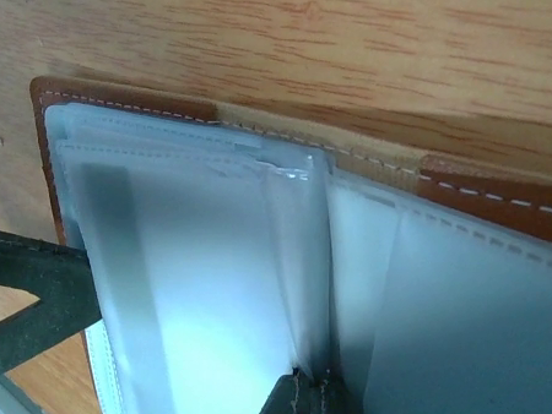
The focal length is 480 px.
Camera-to-sleeves at pixel (200, 294) range (centimeters)? -> 9.4 centimetres.
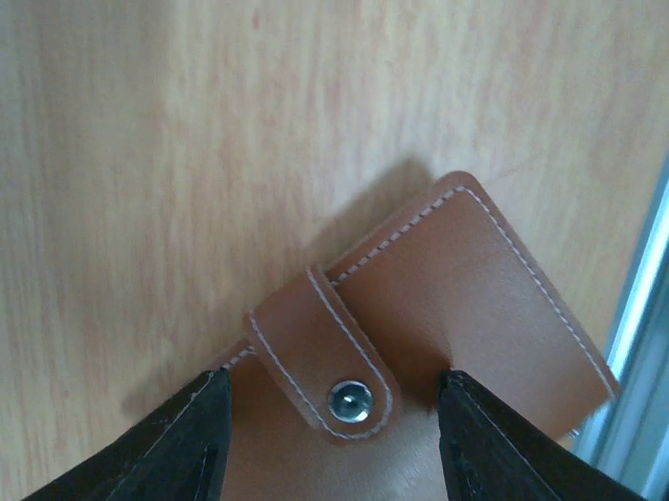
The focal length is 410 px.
Camera-to-metal rail at pixel (638, 312) range (centimeters)? -> 12.9 centimetres.
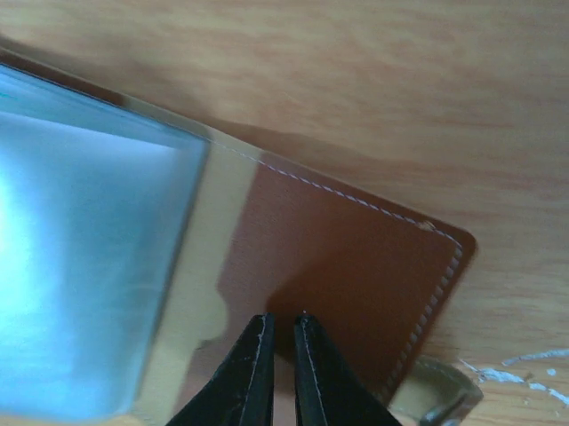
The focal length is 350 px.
Camera-to-grey-blue pocket panel at pixel (80, 266) range (centimeters)? -> 9.8 centimetres.
